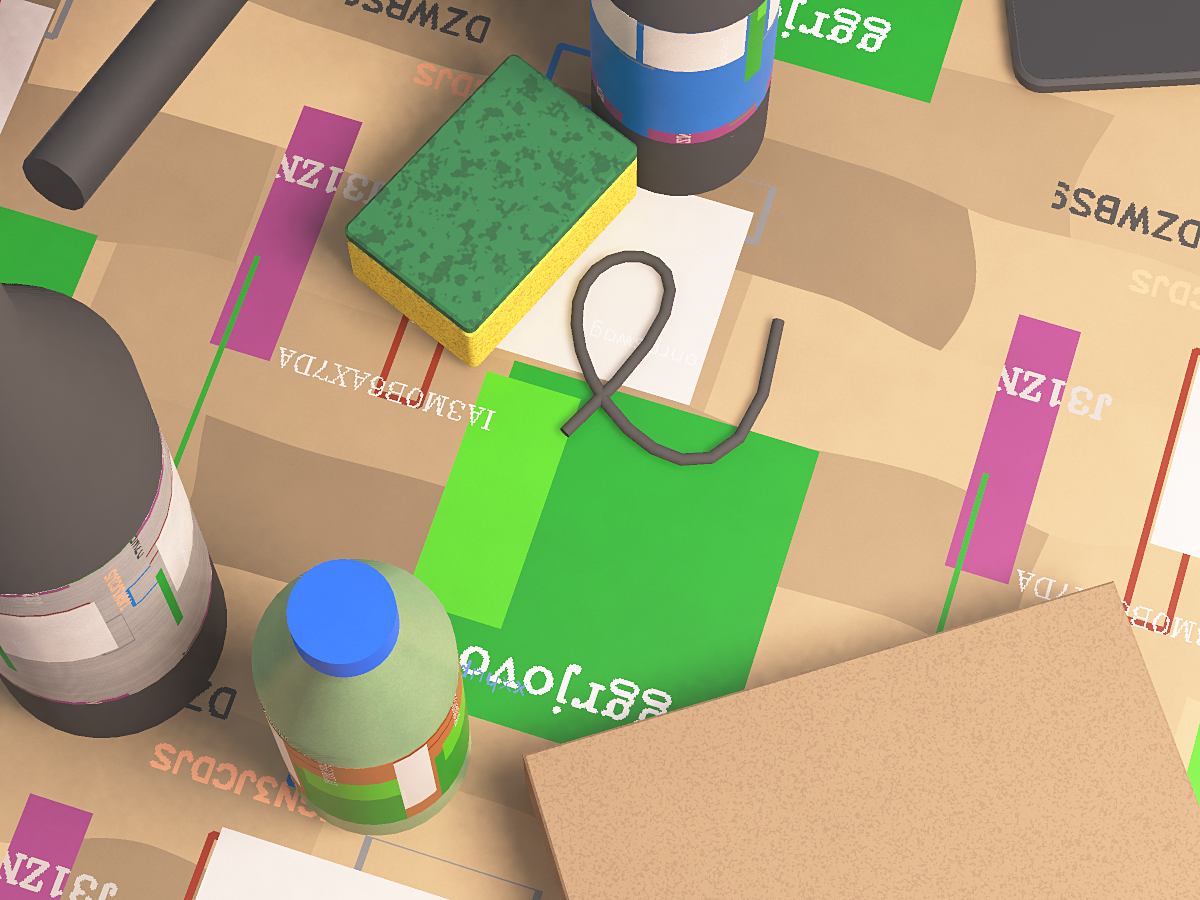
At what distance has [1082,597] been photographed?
928 millimetres

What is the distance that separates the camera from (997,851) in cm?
90.0

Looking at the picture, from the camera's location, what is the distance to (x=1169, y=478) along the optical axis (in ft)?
3.21

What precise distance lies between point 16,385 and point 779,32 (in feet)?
1.26

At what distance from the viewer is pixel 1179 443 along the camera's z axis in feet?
3.23

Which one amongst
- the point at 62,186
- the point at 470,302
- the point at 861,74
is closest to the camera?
the point at 62,186

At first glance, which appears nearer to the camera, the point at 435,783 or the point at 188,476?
the point at 435,783

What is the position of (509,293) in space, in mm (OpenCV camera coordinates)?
(-29, -51, 968)

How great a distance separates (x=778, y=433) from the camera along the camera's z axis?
3.231ft

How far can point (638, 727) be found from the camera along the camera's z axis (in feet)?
3.00

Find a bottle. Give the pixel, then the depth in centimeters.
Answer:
[364, 695], 83.1 centimeters

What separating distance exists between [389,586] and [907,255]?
10.59 inches

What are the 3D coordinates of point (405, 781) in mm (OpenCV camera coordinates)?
(-58, 98, 885)

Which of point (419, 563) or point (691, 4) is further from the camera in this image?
point (419, 563)

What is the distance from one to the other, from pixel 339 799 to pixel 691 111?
245 mm

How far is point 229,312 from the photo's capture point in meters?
1.00

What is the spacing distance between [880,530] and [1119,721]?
106 millimetres

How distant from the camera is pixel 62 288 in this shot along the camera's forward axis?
39.50 inches
